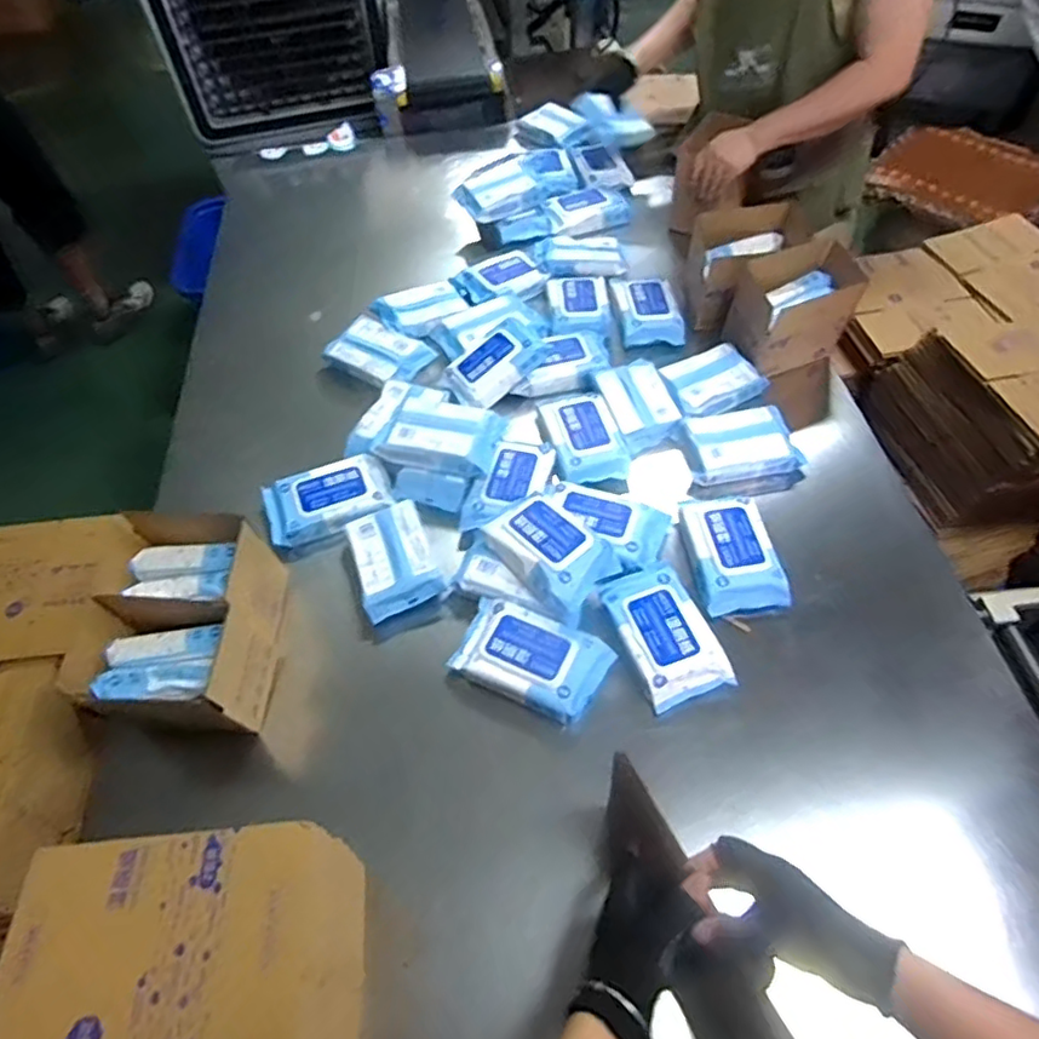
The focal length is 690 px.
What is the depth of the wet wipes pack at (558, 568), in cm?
88.5
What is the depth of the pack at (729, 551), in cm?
92.1
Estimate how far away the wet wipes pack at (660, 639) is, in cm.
84.9
